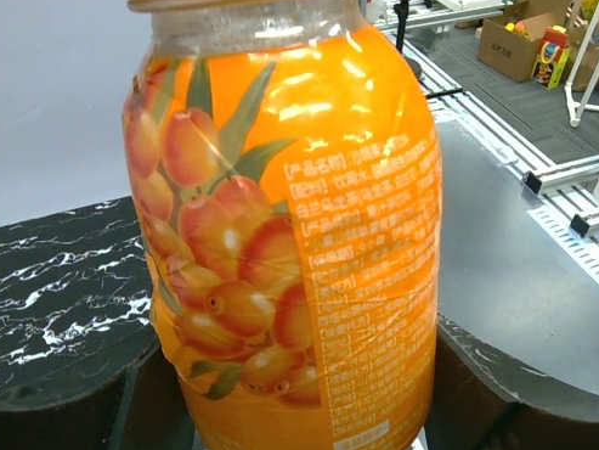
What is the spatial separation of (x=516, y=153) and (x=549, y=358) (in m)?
0.435

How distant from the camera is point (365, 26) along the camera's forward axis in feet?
0.272

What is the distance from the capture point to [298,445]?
9.2 centimetres

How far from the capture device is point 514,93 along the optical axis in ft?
8.844

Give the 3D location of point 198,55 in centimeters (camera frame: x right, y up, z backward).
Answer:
(-1.5, 2.6, -7.4)

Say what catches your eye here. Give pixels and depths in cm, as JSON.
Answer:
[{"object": "bottle", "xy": [295, 236], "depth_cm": 7.3}]

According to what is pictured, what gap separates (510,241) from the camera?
698mm

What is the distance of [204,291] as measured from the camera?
0.260 ft

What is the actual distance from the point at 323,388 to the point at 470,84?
9.856ft

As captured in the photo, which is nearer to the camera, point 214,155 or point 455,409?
point 214,155

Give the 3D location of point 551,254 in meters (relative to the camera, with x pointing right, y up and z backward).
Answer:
(0.369, -0.044, -0.675)

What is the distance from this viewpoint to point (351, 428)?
0.092 m

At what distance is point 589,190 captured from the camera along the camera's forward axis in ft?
2.549

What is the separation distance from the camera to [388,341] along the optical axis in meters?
0.087

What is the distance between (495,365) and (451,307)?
0.555 meters

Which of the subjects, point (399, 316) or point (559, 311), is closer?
point (399, 316)
